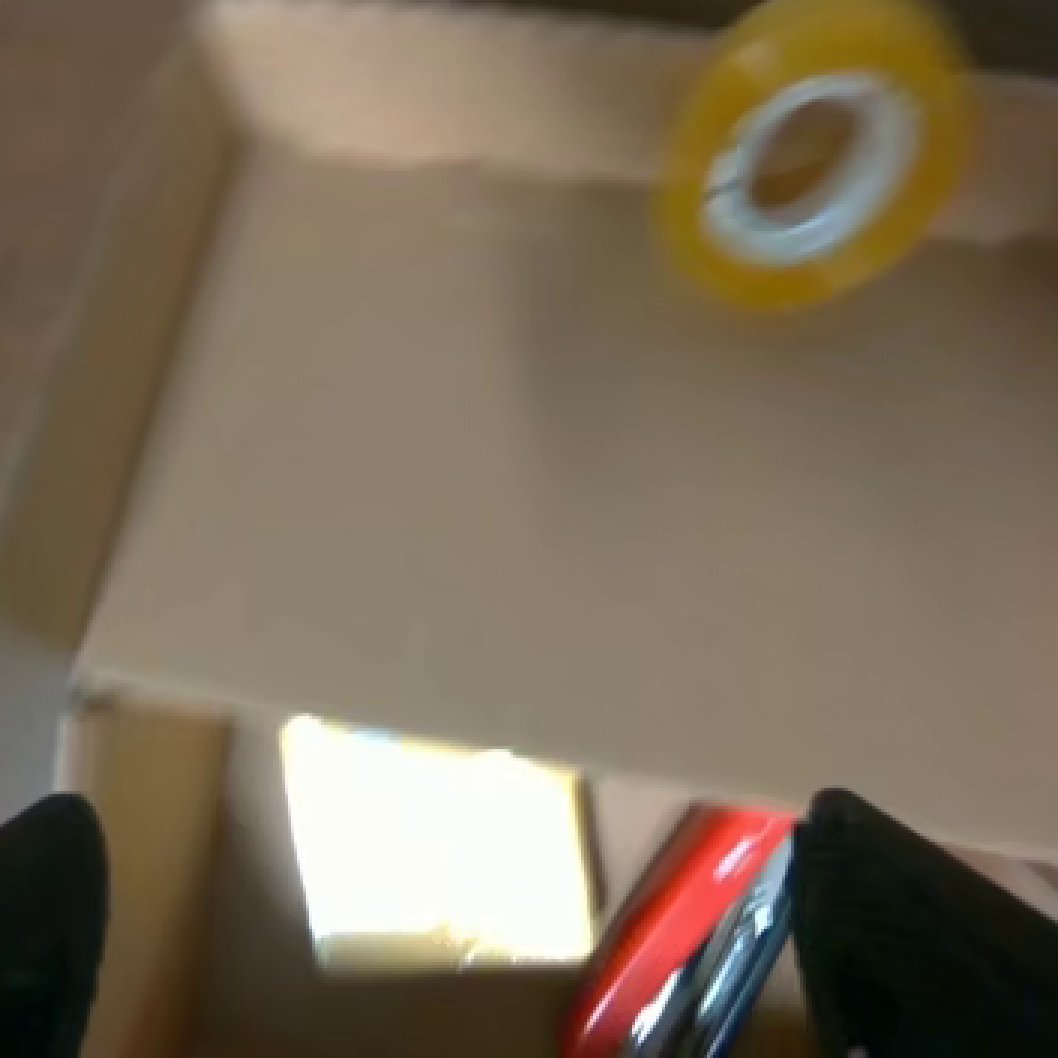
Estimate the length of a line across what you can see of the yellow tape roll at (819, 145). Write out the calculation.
Physical size ~ 4.9 cm
Edge pixels: (700, 85), (941, 206)
Size in the image = sqrt((941 - 700)**2 + (206 - 85)**2) = 270 px
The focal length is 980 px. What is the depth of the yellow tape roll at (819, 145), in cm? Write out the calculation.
Depth = focal length * physical size / size in the image = 980 * 4.9 / 270 = 17.8 cm
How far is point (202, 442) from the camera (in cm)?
18.4
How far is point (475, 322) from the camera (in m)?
0.194
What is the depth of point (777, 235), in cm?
18.2
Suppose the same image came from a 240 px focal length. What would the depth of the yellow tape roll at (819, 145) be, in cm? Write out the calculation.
Depth = focal length * physical size / size in the image = 240 * 4.9 / 270 = 4.4 cm
